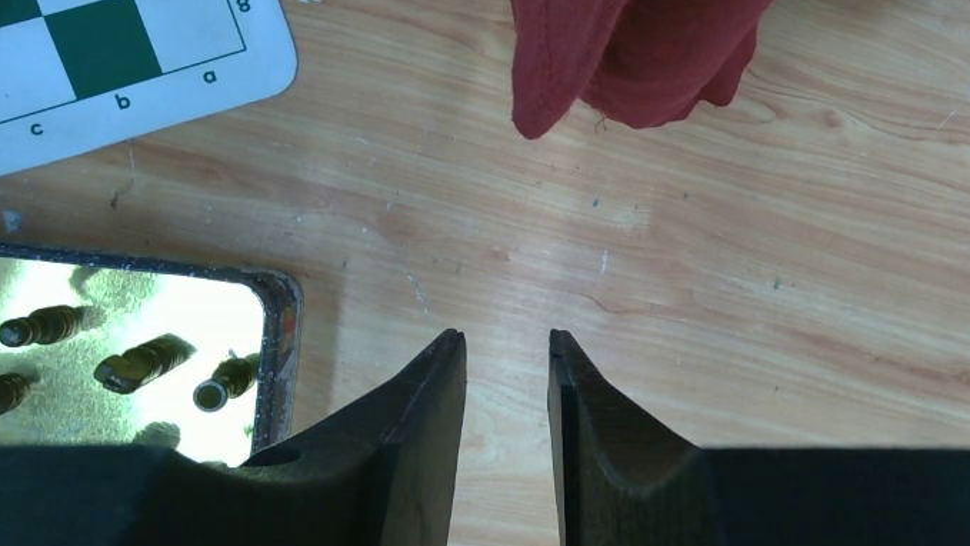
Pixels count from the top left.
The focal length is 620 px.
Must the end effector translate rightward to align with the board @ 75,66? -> Nope.
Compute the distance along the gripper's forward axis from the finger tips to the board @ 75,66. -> Roughly 15.2 centimetres ahead of the tips.
